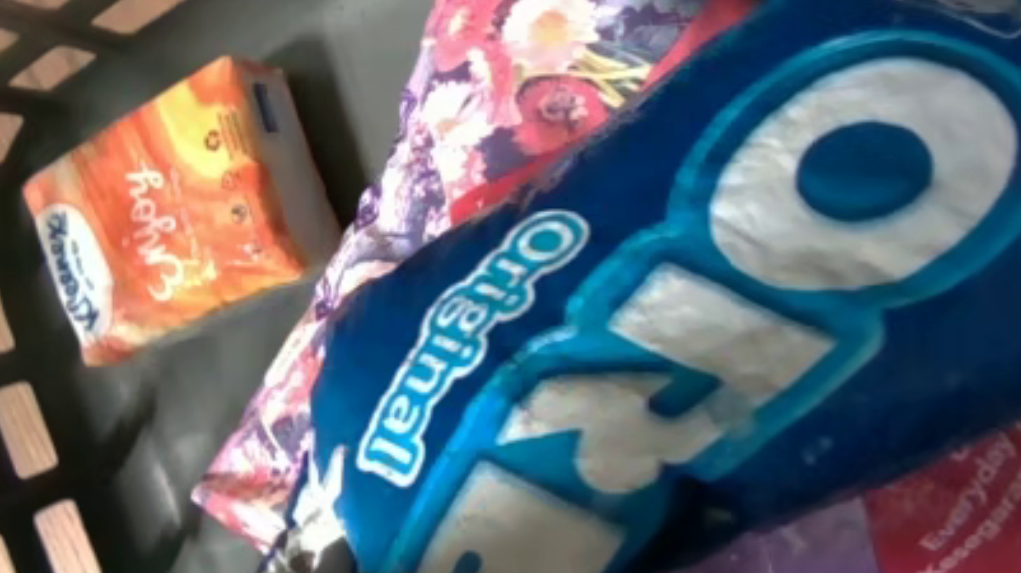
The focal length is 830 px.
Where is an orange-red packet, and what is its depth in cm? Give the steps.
Location: (182, 210)
Opposite edges: (135, 113), (223, 305)
Size in the image = √((223 - 135)² + (305 - 113)²) = 211 px
Physical size ≈ 5.0 cm
Distance = focal length · physical size / size in the image = 830 · 5.0 / 211 = 19.7 cm
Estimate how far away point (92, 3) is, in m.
0.18
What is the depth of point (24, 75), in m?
0.20
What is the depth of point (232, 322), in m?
0.22
